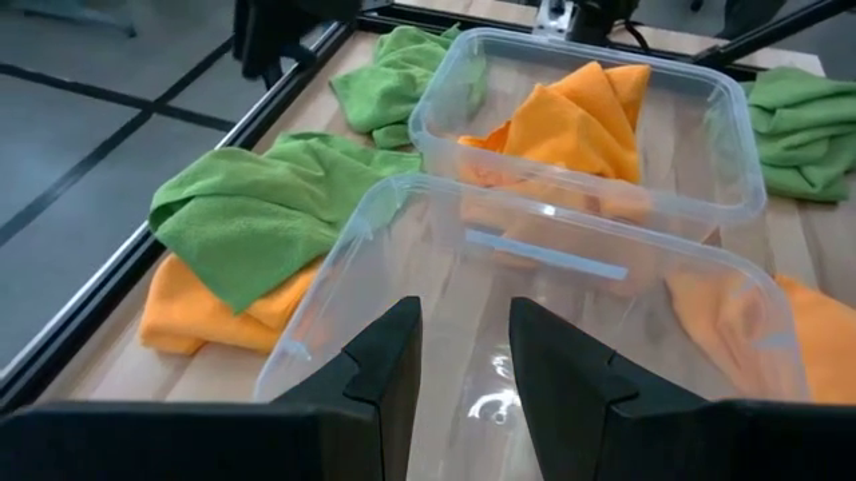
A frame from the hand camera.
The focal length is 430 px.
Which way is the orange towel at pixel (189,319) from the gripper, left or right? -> It's left for the orange towel at pixel (189,319).
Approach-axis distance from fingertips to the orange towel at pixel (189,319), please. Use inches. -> Approx. 8.1 in.
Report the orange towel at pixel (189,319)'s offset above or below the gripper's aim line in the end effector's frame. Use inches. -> The gripper's vertical error to the orange towel at pixel (189,319), expressed in its own frame, is 4.7 in down.
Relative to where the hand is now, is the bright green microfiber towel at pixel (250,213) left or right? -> Looks like left.
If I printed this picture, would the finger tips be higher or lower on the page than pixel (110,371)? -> In the picture, the finger tips appear higher than pixel (110,371).
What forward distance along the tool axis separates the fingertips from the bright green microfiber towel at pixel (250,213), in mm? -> The bright green microfiber towel at pixel (250,213): 243 mm.
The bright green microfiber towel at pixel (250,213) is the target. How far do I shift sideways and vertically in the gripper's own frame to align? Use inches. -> To center the bright green microfiber towel at pixel (250,213) on the tool axis, the gripper moves 6.2 in to the left and 1.6 in down.
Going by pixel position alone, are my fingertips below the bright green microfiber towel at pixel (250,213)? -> Yes.
